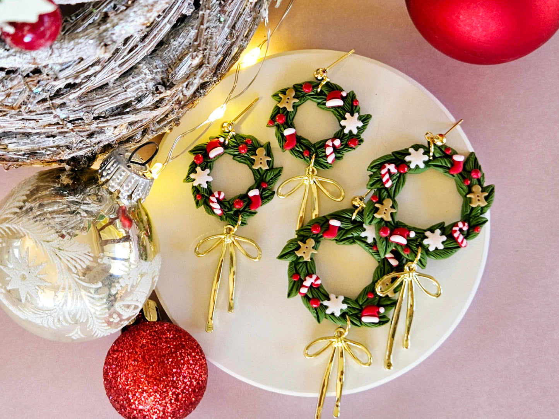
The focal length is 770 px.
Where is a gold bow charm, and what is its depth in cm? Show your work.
Location: (409, 288)
Opposite edges: (387, 368), (419, 247)
Apparent size = √((419 - 387)² + (368 - 247)²) = 125 px
Real size ≈ 3.7 cm
Depth = focal length · real size / apparent size = 770 · 3.7 / 125 = 22.8 cm
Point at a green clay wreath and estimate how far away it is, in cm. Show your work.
Location: (437, 232)
Opposite edges: (363, 215), (494, 188)
Apparent size = √((494 - 363)² + (215 - 188)²) = 134 px
Real size ≈ 3.9 cm
Depth = focal length · real size / apparent size = 770 · 3.9 / 134 = 22.4 cm
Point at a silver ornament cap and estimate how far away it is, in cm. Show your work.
Location: (126, 175)
Opposite edges: (106, 156), (147, 195)
Apparent size = √((147 - 106)² + (195 - 156)²) = 57 px
Real size ≈ 1.4 cm
Depth = focal length · real size / apparent size = 770 · 1.4 / 57 = 18.9 cm
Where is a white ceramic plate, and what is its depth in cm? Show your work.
Location: (340, 268)
Opposite edges: (236, 374), (390, 70)
Apparent size = √((390 - 236)² + (374 - 70)²) = 341 px
Real size ≈ 10.5 cm
Depth = focal length · real size / apparent size = 770 · 10.5 / 341 = 23.7 cm
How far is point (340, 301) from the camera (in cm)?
22.9
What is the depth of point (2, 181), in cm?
25.1
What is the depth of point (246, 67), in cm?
23.5
